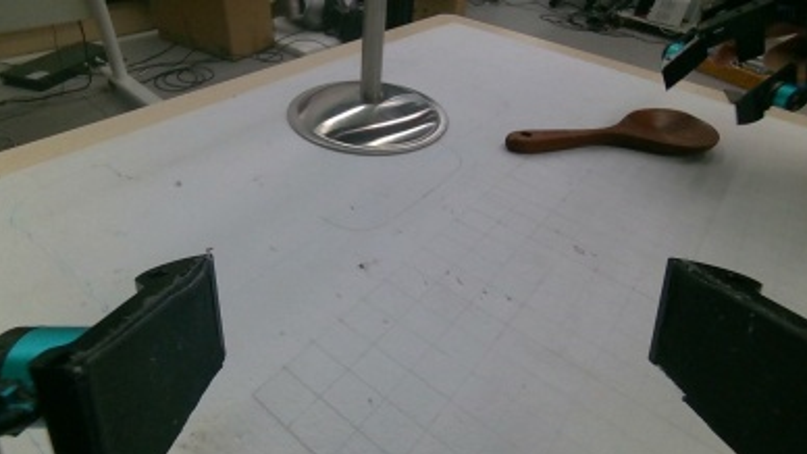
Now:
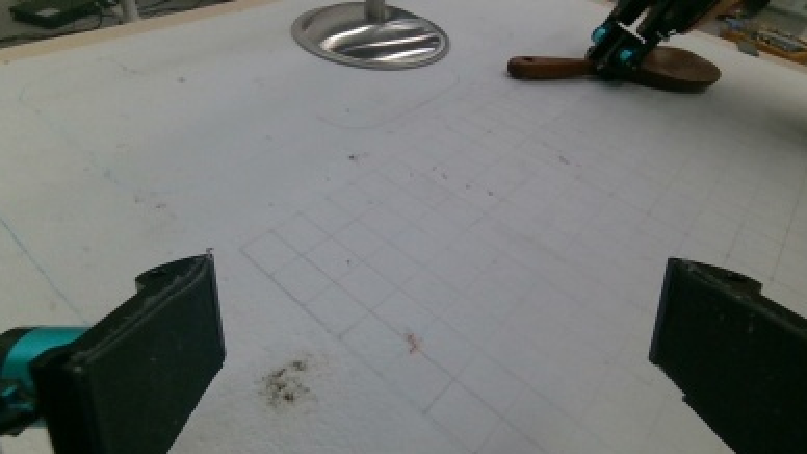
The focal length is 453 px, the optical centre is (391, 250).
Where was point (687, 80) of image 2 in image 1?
[687, 145]
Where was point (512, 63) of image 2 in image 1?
[510, 139]
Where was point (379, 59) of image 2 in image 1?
[378, 143]
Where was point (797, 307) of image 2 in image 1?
out of view
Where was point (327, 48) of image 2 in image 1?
[323, 135]
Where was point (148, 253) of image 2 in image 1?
hidden
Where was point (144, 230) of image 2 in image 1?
hidden
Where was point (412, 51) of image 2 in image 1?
[411, 131]
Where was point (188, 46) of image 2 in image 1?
[183, 143]
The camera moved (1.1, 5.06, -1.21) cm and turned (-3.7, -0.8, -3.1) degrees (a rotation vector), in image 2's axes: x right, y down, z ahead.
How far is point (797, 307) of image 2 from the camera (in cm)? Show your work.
Match in image 1: out of view, so can't triangulate
Depth ≈ 24.1 cm
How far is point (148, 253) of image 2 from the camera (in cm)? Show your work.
Match in image 1: hidden, so can't triangulate
Depth ≈ 21.8 cm
